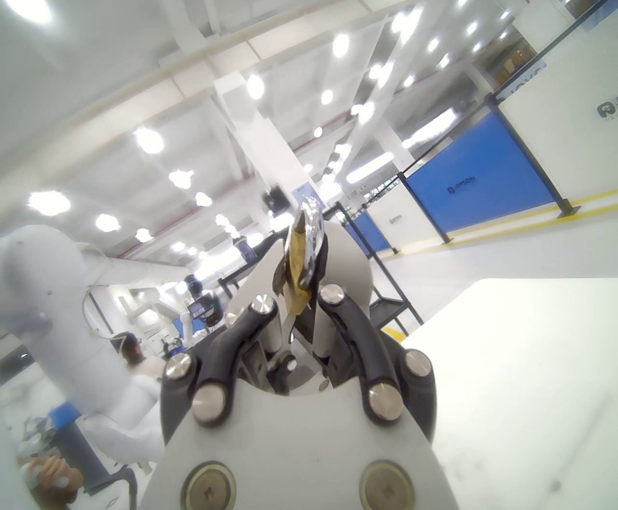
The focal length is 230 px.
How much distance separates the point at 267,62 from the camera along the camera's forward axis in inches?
164.17

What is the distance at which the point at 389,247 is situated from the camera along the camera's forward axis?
4400 mm

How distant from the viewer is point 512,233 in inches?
84.09

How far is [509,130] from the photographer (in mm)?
1816

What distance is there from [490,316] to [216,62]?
5278 millimetres

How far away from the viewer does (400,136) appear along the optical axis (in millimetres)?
7346

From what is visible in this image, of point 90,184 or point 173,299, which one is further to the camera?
point 173,299

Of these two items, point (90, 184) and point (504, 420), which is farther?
point (90, 184)

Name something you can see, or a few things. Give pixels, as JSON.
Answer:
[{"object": "chrome shackle", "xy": [311, 226]}]

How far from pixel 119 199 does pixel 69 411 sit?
169.74 inches

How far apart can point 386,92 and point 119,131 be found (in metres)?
6.319

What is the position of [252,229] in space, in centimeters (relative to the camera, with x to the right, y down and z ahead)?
(-177.0, -50.5, 749.7)

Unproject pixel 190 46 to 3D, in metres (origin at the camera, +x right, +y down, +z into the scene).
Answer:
(-2.033, -3.451, 3.817)

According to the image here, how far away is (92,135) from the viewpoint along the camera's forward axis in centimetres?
362.7

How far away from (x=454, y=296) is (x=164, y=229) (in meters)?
7.454

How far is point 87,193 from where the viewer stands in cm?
451.1

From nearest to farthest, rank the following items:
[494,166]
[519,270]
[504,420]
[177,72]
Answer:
[504,420], [519,270], [494,166], [177,72]

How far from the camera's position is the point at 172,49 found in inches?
149.26
